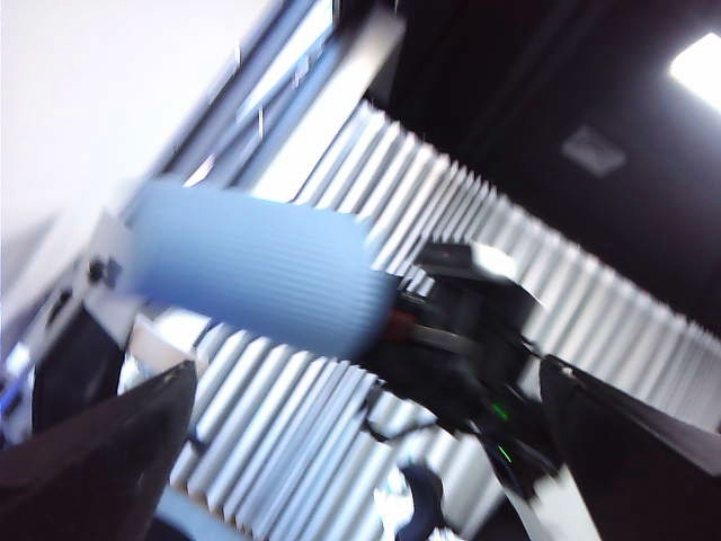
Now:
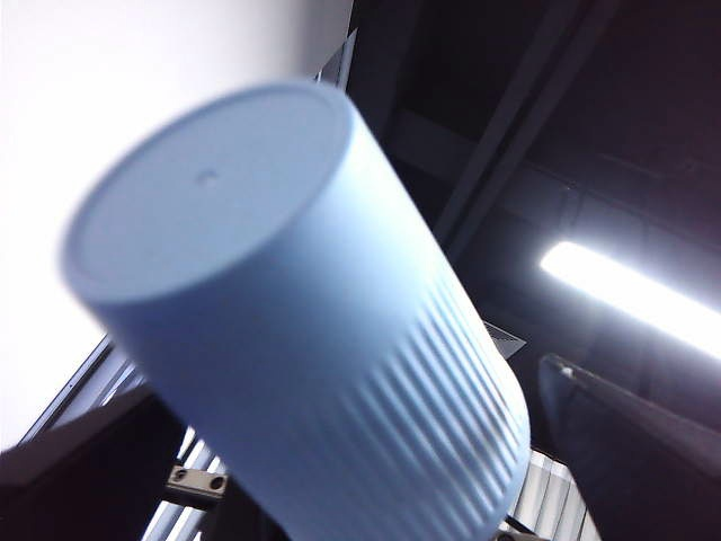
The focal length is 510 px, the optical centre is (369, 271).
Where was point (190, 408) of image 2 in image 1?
on the gripper
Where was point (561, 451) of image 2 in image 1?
on the gripper
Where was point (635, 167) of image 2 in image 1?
out of view
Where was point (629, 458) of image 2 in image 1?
on the gripper
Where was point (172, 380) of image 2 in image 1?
on the gripper
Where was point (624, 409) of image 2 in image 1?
on the gripper
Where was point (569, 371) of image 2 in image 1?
on the gripper
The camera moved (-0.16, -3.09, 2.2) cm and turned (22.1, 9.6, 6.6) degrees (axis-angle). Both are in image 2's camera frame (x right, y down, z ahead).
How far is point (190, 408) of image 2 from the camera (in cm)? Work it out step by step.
Match in image 1: it moves with the camera, so can't triangulate
Depth ≈ 9.0 cm
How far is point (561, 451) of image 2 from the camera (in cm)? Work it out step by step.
Match in image 1: it moves with the camera, so can't triangulate
Depth ≈ 11.1 cm
